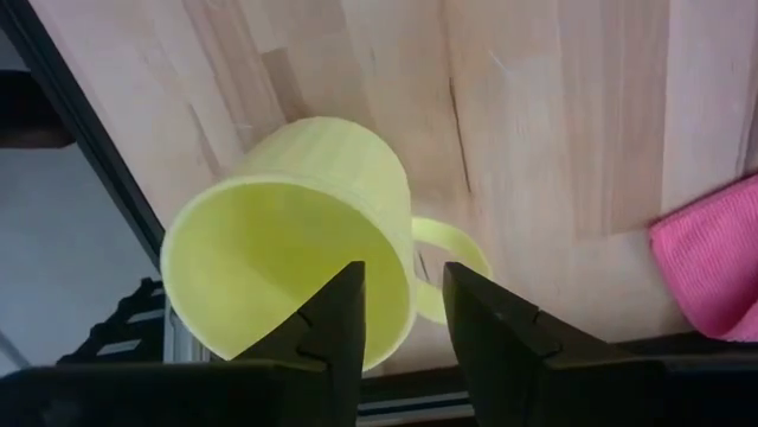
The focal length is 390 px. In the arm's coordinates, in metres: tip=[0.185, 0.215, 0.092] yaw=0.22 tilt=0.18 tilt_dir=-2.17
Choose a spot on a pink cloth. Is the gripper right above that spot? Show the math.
Pink cloth: pixel (704, 239)
Going straight down, the gripper lands at: (426, 157)
Offset right in the picture ≈ 0.149 m
Offset up in the picture ≈ -0.039 m
Picture right, in the arm's axes = (cos(yaw), sin(yaw)) = (cos(0.22), sin(0.22)) = (0.976, 0.218)
Picture up, in the arm's axes = (-sin(yaw), cos(yaw)) = (-0.218, 0.976)
Move = offset right * picture right + offset up * picture up = 0.149 * (0.976, 0.218) + (-0.039) * (-0.218, 0.976) = (0.154, -0.006) m
Goal = tip + move = (0.185, 0.215) + (0.154, -0.006) = (0.339, 0.209) m
Distance to move = sqrt(0.154^2 + (-0.006)^2) = 0.154 m
Lined up (within 0.02 m)? 0.154 >= 0.02, so no
